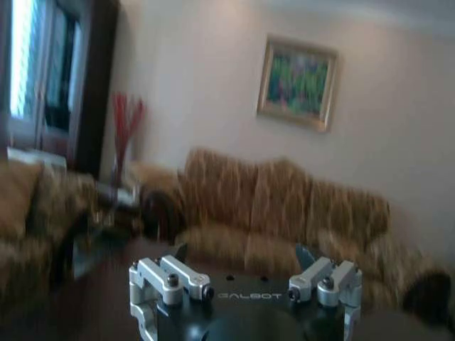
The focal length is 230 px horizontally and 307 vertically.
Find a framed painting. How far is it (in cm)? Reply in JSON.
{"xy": [297, 83], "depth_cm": 251.3}
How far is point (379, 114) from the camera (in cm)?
240.2
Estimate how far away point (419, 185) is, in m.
2.346
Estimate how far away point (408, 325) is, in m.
1.087
